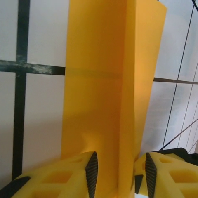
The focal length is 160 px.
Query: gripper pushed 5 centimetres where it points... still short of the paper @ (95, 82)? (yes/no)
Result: No
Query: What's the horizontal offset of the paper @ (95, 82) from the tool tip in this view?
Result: 1.6 centimetres to the left, more or less.
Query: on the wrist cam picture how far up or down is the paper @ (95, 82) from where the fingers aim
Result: Move 3.9 centimetres up.
